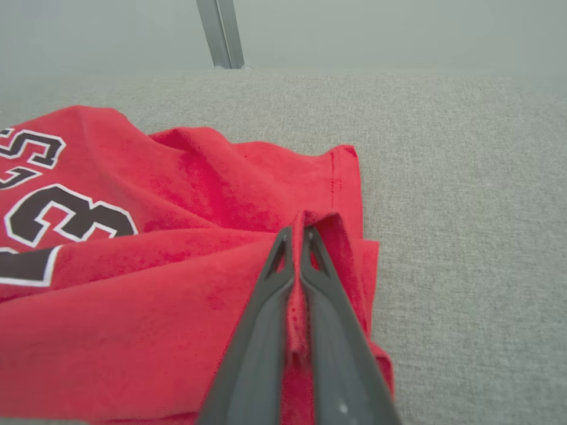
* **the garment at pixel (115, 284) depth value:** 5 in
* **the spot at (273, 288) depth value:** 3 in
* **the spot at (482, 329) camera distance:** 5 in
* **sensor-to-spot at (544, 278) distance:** 6 in
